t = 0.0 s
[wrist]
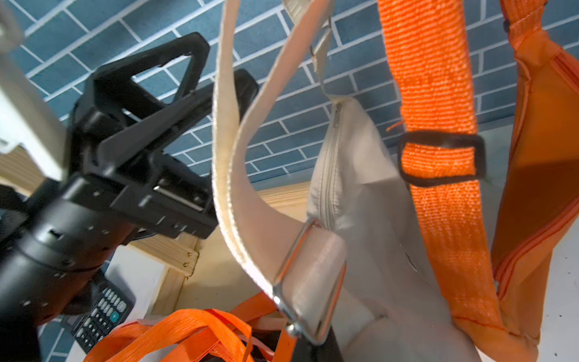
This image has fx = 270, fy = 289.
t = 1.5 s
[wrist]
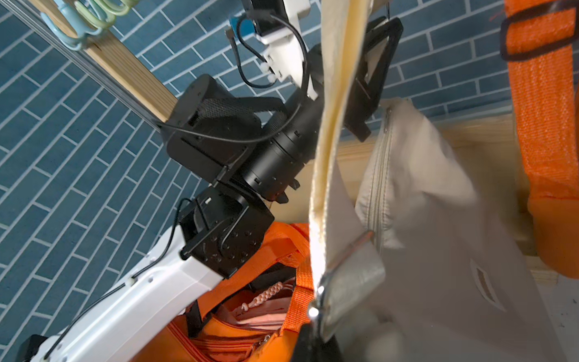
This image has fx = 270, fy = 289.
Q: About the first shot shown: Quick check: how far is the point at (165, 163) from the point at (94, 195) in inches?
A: 1.6 in.
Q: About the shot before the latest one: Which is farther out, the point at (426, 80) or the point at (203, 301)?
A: The point at (203, 301).
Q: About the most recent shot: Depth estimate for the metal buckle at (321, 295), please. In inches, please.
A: 3.1 in.
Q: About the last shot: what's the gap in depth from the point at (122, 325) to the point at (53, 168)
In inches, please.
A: 16.9 in.
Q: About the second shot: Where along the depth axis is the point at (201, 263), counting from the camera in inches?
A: 10.1 in.
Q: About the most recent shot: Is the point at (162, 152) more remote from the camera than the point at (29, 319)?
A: Yes.
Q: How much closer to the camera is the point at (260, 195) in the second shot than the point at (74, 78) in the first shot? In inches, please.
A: 9.0 in.
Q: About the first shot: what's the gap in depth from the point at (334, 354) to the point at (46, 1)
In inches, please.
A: 12.8 in.
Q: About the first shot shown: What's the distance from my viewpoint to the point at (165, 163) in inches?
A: 6.7 in.
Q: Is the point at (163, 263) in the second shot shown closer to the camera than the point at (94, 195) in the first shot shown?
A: No.
